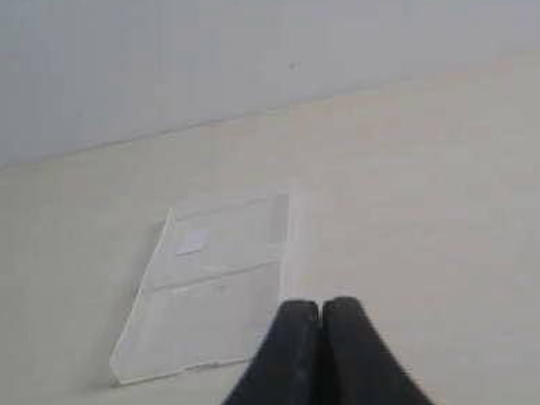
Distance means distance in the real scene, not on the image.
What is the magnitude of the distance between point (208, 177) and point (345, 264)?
8.31 inches

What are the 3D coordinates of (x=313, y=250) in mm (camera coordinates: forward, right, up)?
(497, 31, -34)

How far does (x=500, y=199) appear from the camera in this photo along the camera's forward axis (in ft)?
1.590

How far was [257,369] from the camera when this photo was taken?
0.094 m

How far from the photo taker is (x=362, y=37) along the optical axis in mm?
684

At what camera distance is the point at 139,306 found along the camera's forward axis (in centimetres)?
50.1

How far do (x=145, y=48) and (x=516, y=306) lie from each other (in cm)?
48.1

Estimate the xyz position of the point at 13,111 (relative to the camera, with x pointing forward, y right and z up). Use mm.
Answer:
(790, -286, 103)

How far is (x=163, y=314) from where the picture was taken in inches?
19.02

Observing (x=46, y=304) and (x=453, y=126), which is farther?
(x=453, y=126)

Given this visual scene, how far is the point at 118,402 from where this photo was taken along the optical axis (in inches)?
16.80

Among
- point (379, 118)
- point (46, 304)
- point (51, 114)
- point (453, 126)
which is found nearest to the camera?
point (46, 304)

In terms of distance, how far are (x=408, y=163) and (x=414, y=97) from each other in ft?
0.410

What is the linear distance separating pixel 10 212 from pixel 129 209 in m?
0.142

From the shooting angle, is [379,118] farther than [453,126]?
Yes

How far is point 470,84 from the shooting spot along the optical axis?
652mm

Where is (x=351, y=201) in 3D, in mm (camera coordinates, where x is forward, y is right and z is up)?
(538, 64, 1)

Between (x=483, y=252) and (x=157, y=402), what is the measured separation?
0.722 ft

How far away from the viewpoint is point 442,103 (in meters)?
0.634

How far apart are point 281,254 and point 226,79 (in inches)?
11.38

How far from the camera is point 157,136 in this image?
0.759 metres

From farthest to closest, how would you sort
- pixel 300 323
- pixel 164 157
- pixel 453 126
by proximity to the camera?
1. pixel 164 157
2. pixel 453 126
3. pixel 300 323

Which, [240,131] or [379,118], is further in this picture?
[240,131]
